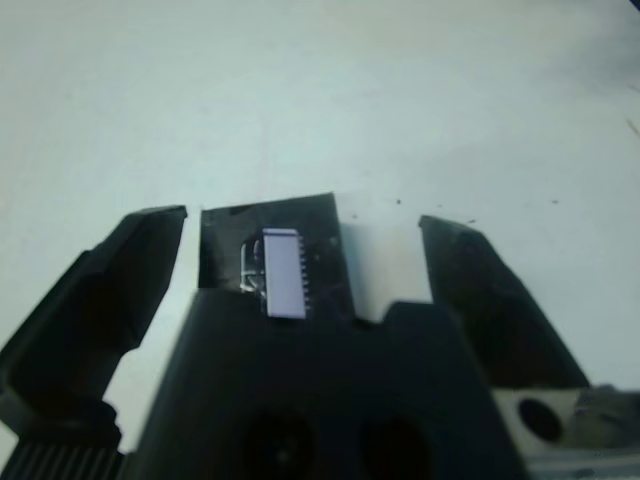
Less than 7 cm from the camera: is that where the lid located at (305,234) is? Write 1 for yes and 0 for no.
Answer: 0
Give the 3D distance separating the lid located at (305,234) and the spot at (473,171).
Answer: 8.6 cm.
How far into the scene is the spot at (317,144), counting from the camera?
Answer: 15.3 cm.
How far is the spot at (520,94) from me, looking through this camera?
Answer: 14.8 cm.
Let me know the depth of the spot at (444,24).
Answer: 17.3 cm.
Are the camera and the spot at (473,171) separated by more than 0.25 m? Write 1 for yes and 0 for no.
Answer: 0
